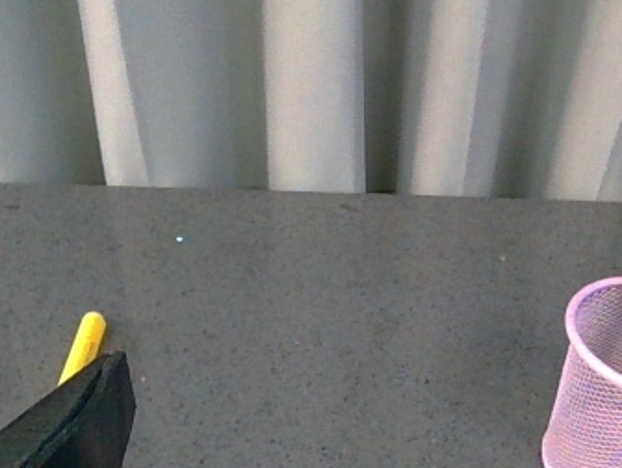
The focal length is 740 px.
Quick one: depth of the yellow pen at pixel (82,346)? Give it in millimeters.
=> approximately 463 millimeters
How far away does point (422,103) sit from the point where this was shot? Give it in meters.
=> approximately 0.621 meters
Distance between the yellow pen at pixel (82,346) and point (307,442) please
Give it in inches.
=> approximately 6.0 inches
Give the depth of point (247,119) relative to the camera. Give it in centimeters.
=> approximately 66.6 centimeters
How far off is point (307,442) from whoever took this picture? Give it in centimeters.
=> approximately 41.4 centimeters
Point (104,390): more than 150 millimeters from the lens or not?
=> no
